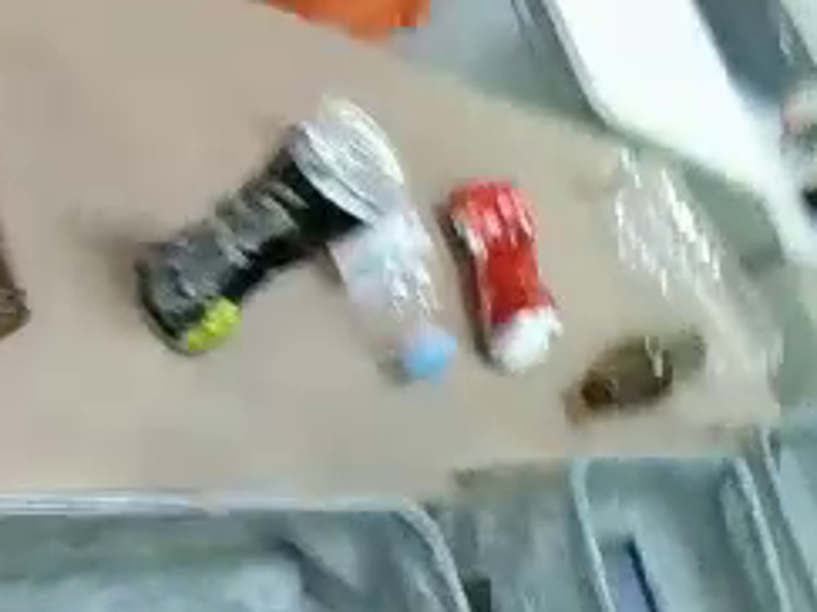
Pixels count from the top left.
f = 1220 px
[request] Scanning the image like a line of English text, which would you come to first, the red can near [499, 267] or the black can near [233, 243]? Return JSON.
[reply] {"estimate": "the black can"}
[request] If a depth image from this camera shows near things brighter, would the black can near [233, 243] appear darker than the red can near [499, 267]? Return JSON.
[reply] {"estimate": "no"}
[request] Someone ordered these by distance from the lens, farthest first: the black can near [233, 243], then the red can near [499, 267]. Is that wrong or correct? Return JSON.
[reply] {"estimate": "wrong"}
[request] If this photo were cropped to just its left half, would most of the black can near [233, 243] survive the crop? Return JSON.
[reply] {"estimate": "yes"}
